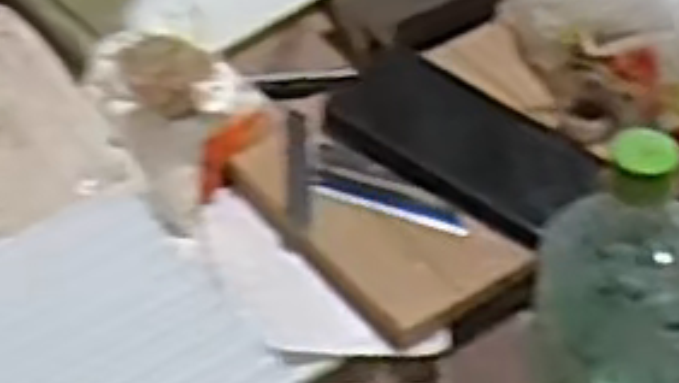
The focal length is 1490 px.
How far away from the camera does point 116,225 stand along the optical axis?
0.735 metres

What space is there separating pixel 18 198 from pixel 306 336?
16.9 cm

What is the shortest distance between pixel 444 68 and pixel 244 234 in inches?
7.25

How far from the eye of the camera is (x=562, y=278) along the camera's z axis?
674 millimetres

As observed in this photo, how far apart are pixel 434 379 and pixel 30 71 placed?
0.914ft

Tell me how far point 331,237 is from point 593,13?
8.18 inches

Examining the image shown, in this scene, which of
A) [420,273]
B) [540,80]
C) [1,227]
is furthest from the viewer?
[540,80]

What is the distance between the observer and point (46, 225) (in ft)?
2.421

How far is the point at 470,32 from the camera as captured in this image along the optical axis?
0.974 meters

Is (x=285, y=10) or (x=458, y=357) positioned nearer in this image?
(x=458, y=357)

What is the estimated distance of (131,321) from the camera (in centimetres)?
69.2

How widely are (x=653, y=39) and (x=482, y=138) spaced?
0.386 feet

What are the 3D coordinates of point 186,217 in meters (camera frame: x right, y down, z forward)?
(-0.088, 0.015, 0.860)

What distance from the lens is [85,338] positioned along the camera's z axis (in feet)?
2.262

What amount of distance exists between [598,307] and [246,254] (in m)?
0.244

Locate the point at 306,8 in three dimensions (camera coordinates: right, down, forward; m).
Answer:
(-0.022, -0.127, 1.027)

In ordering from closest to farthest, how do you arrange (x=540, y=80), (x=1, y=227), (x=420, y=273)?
(x=1, y=227) < (x=420, y=273) < (x=540, y=80)

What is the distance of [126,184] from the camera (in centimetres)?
76.5

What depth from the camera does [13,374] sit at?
67.9 centimetres

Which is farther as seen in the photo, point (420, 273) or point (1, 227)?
point (420, 273)

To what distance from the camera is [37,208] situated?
29.44 inches

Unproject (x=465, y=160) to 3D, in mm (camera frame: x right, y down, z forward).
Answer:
(75, -19, 881)
